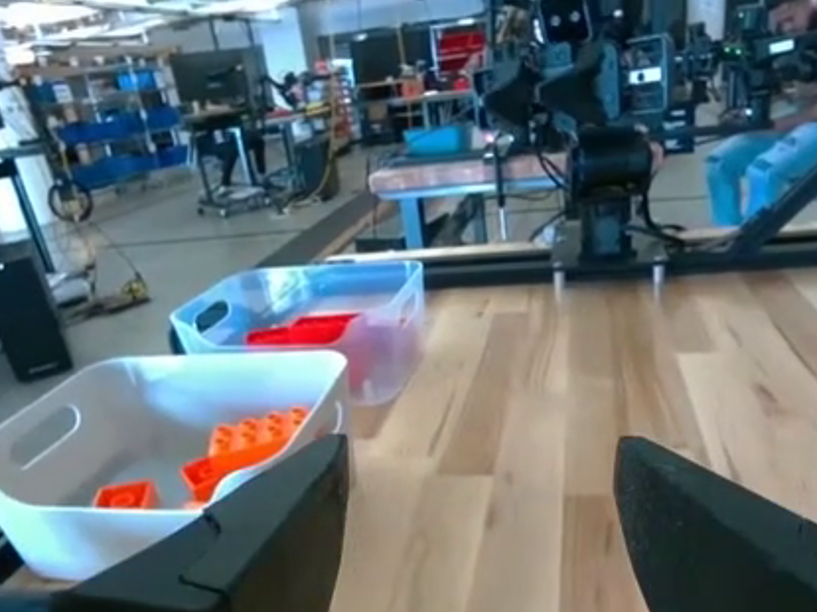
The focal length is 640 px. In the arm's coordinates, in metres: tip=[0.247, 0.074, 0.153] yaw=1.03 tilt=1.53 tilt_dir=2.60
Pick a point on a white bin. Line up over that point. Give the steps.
White bin: at (121, 423)
Spot straight below the gripper: below the image
Error right in the image ≈ -0.256 m
Error up in the image ≈ 0.310 m
Image right, in the arm's axes = (cos(yaw), sin(yaw)) = (cos(1.03), sin(1.03)) = (0.515, 0.857)
Image up, in the arm's axes = (-sin(yaw), cos(yaw)) = (-0.857, 0.515)
Move = error right × image right + error up × image up = -0.256 × (0.515, 0.857) + 0.310 × (-0.857, 0.515) = (-0.398, -0.060) m
Goal = tip + move = (0.247, 0.074) + (-0.398, -0.060) = (-0.151, 0.014) m
Distance to move = √((-0.398)² + (-0.060)²) = 0.402 m
Already lined up (within 0.02 m)? 0.402 ≥ 0.02, so no
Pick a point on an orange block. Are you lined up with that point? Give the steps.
Orange block: at (125, 492)
Spot straight below the gripper: below the image
Error right in the image ≈ -0.223 m
Error up in the image ≈ 0.236 m
Image right, in the arm's axes = (cos(yaw), sin(yaw)) = (cos(1.03), sin(1.03)) = (0.515, 0.857)
Image up, in the arm's axes = (-sin(yaw), cos(yaw)) = (-0.857, 0.515)
Move = error right × image right + error up × image up = -0.223 × (0.515, 0.857) + 0.236 × (-0.857, 0.515) = (-0.317, -0.070) m
Goal = tip + move = (0.247, 0.074) + (-0.317, -0.070) = (-0.070, 0.004) m
Distance to move = √((-0.317)² + (-0.070)²) = 0.325 m
Lined up (within 0.02 m)? 0.325 ≥ 0.02, so no
